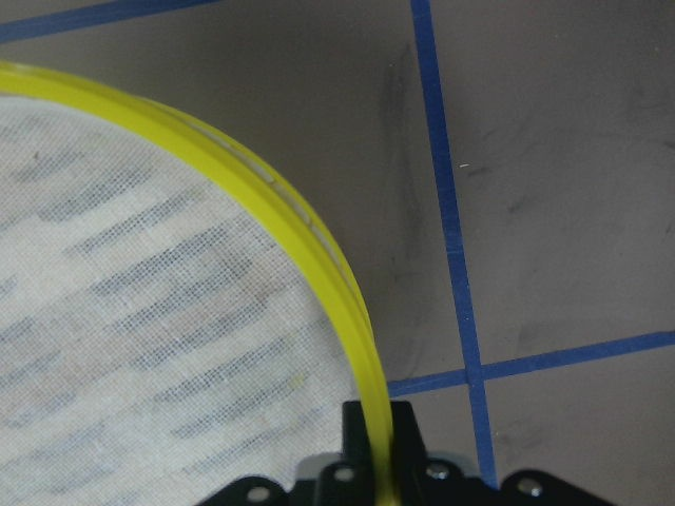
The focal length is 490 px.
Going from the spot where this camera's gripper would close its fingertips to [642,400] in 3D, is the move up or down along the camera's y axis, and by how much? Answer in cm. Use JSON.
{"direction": "down", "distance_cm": 3.3}

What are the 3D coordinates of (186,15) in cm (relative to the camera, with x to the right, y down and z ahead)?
(-8.3, -12.3, 25.5)

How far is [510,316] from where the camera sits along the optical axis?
28.8cm

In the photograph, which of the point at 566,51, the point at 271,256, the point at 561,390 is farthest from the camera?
the point at 561,390

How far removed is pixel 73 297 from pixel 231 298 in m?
0.051

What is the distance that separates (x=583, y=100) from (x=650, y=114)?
0.039 m

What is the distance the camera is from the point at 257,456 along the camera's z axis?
0.167 metres

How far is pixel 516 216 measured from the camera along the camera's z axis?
0.912 feet

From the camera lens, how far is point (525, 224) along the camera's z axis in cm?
27.9

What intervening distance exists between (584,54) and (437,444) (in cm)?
24.1

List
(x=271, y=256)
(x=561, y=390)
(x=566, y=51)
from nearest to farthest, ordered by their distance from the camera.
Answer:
(x=271, y=256)
(x=566, y=51)
(x=561, y=390)

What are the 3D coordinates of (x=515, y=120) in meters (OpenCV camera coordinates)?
(0.094, -0.071, 0.269)

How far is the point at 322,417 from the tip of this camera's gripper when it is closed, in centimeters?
1.9

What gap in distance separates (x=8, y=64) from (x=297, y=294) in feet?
0.317

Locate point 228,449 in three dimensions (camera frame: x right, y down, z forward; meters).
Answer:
(-0.040, 0.069, 0.167)

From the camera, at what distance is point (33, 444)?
165 mm

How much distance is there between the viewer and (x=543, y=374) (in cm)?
29.5

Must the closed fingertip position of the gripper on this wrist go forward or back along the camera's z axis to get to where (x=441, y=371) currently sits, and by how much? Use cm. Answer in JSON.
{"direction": "forward", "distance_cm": 13.3}

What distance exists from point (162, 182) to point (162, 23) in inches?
5.95

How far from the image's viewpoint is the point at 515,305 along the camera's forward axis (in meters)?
0.287

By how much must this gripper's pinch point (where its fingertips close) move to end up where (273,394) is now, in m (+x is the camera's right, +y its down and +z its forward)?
(-0.034, -0.012, 0.003)

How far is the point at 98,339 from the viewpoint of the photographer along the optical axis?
159 millimetres

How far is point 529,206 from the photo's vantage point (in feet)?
0.909

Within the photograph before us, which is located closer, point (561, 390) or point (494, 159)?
point (494, 159)

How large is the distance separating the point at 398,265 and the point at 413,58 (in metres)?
0.113

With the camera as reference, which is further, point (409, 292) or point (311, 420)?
point (409, 292)
